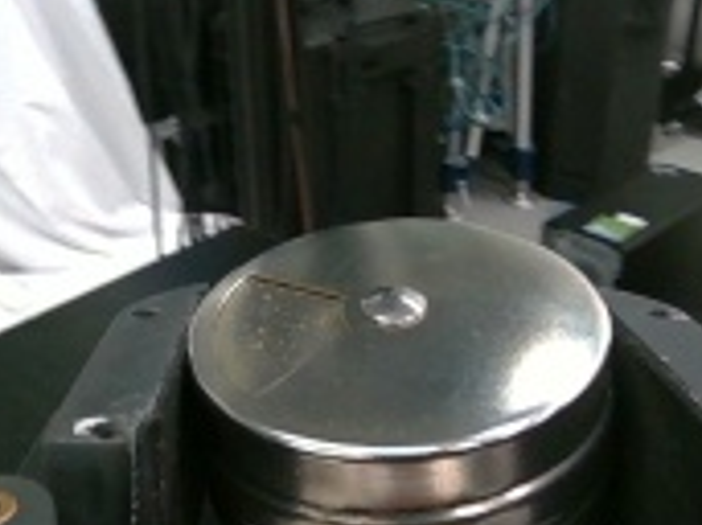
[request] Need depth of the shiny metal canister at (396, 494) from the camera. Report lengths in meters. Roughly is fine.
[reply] Maybe 0.07 m.
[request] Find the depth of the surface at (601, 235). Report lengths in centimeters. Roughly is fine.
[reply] About 158 cm from the camera.
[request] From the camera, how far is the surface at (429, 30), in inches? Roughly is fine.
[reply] About 81 in.
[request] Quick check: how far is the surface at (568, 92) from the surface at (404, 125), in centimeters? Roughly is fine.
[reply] I get 54 cm.
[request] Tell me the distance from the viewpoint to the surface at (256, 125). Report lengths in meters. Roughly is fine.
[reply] About 1.40 m from the camera.
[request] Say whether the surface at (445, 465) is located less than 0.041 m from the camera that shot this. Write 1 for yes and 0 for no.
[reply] 0
